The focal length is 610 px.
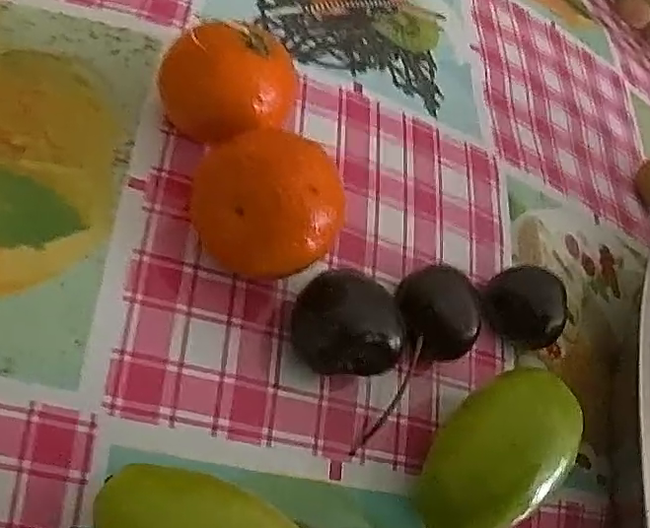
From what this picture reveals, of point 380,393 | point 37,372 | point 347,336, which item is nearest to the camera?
point 37,372

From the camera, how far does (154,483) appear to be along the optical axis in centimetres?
10.3

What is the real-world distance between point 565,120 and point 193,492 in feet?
0.83

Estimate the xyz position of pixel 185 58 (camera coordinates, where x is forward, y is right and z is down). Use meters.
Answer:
(0.148, -0.033, -0.054)

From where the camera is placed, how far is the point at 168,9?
0.19 meters

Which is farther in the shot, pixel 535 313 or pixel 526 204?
pixel 526 204

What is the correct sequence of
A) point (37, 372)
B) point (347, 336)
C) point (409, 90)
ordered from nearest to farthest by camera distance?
point (37, 372), point (347, 336), point (409, 90)

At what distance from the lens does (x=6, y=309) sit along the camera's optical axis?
0.13 m

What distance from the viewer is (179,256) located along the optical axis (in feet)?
0.50

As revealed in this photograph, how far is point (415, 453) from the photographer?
0.542 ft

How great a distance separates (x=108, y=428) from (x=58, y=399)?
0.043 ft

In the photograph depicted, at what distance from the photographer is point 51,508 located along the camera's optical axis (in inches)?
4.47

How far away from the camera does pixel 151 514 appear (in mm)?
97

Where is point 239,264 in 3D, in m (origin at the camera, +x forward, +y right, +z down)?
(0.144, -0.020, 0.000)

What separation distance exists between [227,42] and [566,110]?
0.651 ft

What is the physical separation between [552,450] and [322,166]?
0.09 metres

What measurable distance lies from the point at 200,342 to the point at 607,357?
0.17 m

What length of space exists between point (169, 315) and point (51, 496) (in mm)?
53

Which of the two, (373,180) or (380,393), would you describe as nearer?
(380,393)

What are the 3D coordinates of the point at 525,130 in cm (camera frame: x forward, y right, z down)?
(25.6, 9.0, -6.1)

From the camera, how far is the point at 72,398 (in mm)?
126

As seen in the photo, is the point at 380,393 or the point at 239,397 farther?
the point at 380,393

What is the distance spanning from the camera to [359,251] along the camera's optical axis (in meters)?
0.18
